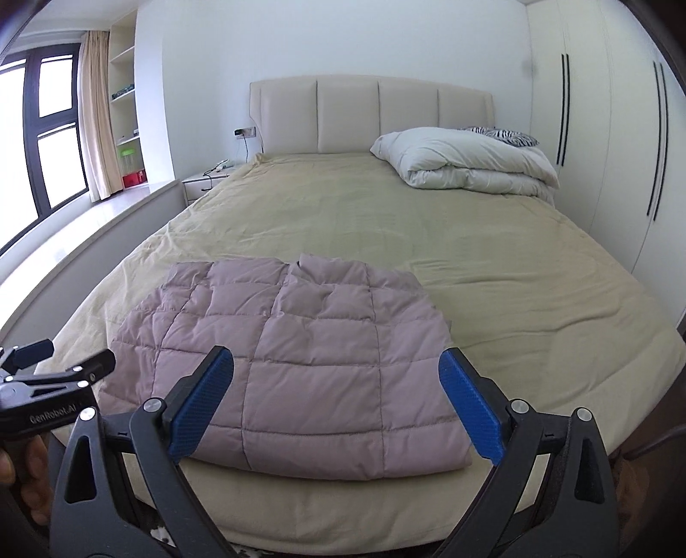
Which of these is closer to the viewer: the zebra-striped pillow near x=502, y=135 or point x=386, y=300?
Point x=386, y=300
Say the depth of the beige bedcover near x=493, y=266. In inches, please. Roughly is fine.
22 inches
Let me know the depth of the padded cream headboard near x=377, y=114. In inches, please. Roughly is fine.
64 inches
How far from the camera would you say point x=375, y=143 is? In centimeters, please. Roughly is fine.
161 centimeters
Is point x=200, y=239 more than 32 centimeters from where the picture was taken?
Yep
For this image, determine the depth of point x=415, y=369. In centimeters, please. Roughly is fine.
28 centimeters
